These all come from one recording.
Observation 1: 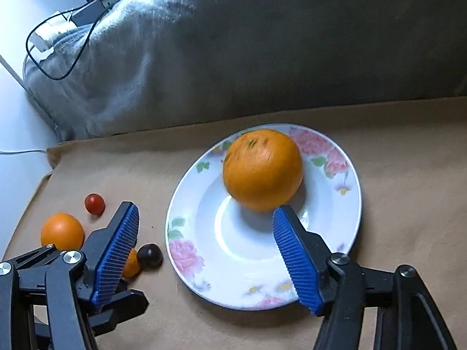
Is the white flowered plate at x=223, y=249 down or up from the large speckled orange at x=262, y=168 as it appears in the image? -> down
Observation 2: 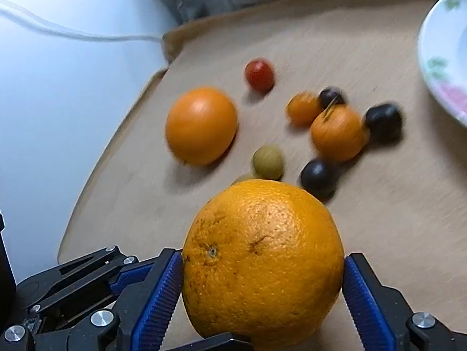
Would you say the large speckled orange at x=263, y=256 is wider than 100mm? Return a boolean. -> false
